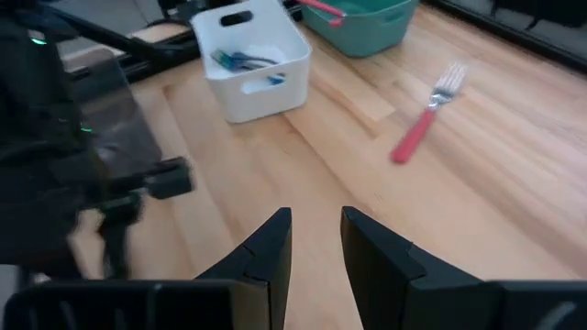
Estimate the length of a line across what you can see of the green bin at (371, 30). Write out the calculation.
Actual size: about 16.4 cm
Edges: (312, 28), (406, 28)
Size in the image = 406 - 312 = 94 px
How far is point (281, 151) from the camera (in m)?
0.384
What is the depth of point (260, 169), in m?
0.370
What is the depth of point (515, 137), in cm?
36.5
